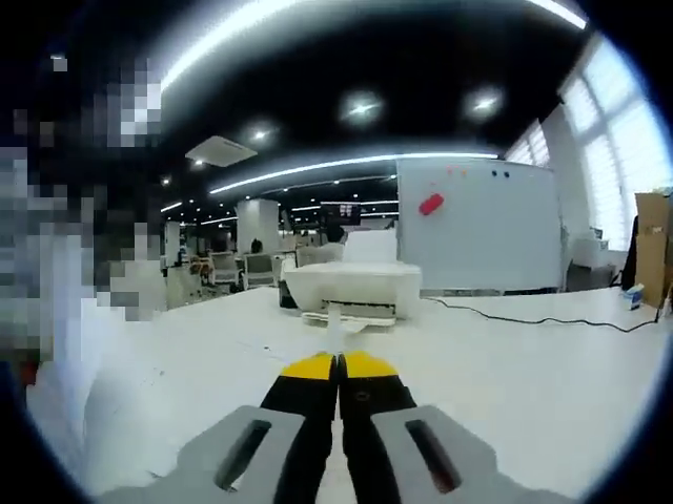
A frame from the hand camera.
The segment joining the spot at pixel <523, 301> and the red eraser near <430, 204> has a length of 0.6 m.
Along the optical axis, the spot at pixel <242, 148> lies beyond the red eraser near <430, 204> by 2.0 m.
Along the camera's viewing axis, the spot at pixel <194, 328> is 0.5 m out.
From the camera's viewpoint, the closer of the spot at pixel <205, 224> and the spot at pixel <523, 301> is the spot at pixel <523, 301>.
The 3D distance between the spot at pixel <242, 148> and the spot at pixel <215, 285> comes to 2.3 m.
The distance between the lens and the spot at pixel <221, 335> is 0.5 m.
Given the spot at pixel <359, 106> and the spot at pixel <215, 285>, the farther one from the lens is the spot at pixel <215, 285>.
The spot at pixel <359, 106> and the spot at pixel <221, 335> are 3.0 m apart.
